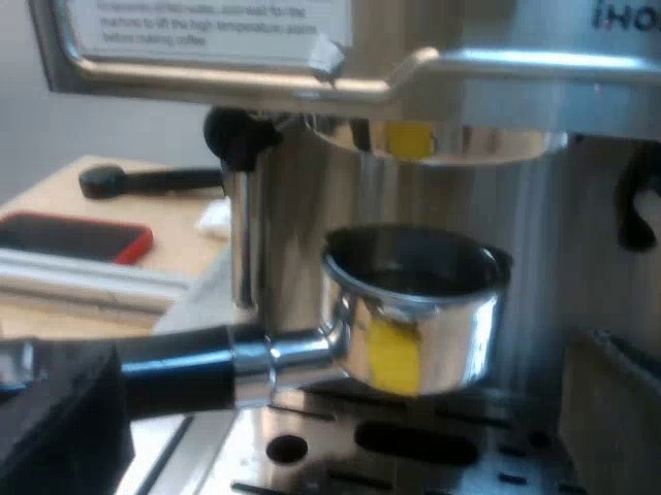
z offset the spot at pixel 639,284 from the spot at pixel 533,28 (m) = 0.139
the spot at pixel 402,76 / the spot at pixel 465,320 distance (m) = 0.080
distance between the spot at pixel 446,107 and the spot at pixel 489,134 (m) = 0.025
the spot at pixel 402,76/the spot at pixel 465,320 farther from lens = spot at pixel 465,320
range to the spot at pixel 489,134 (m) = 0.168
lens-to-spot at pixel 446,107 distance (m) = 0.147
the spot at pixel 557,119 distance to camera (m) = 0.143
